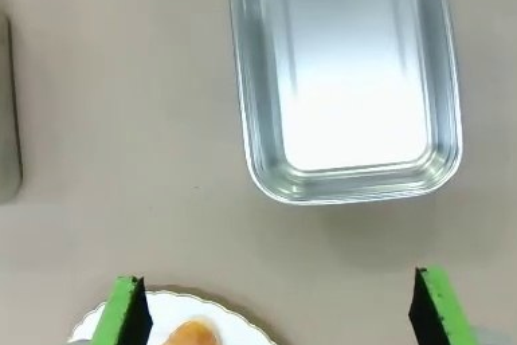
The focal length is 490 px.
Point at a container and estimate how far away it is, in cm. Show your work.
Pixel: (345, 54)
Edges: (237, 60), (452, 38)
Size in the image = sqrt((452 - 237)**2 + (60 - 38)**2) = 216 px
Actual size ~ 12.9 cm
Depth = focal length * actual size / size in the image = 490 * 12.9 / 216 = 29.3 cm
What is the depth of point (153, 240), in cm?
36.4
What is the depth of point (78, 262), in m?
0.38
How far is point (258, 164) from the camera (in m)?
0.29
